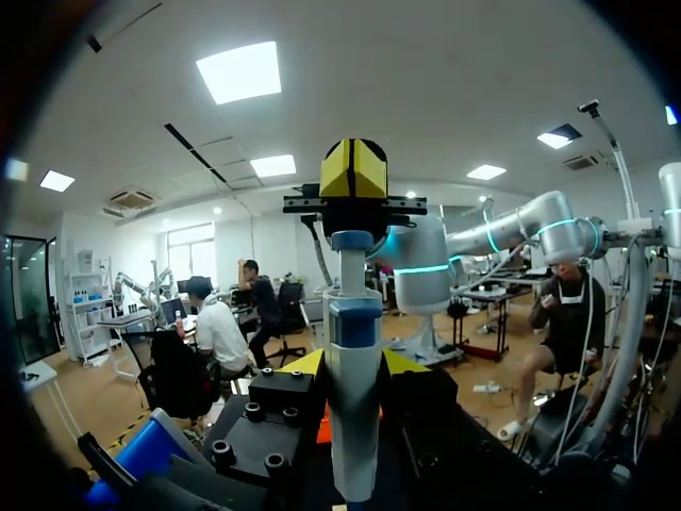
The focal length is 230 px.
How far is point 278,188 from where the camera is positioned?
3550 mm

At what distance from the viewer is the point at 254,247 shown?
489.4 cm

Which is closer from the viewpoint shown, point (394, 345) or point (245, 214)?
point (394, 345)

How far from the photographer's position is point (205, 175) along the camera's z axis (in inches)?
101.38

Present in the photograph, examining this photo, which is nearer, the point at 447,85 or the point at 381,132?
the point at 447,85

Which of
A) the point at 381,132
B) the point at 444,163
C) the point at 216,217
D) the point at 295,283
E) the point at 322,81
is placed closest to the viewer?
the point at 322,81

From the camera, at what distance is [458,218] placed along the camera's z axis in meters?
5.912

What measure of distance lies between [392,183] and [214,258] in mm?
4351

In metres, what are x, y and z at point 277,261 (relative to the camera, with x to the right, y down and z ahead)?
(-1.699, -0.119, 4.969)

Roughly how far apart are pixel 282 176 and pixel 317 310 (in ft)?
7.660

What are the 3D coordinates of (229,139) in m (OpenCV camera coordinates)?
(-1.346, -1.394, 1.933)

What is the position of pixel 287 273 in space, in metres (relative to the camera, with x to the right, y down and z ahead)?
(-1.452, 0.148, 5.010)

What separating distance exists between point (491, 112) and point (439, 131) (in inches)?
28.48

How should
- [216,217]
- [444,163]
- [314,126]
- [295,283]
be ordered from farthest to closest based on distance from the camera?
[216,217] > [444,163] > [295,283] > [314,126]

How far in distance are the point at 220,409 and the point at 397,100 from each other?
3.243m

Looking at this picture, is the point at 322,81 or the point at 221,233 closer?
the point at 322,81

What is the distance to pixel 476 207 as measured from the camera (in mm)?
5857

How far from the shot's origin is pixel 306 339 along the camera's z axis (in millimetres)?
3371

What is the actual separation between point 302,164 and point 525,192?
556.7cm

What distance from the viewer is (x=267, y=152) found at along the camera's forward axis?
8.071 feet

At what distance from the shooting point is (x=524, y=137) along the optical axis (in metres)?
1.999

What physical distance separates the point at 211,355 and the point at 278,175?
2.689 metres

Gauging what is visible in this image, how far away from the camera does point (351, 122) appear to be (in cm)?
208.4
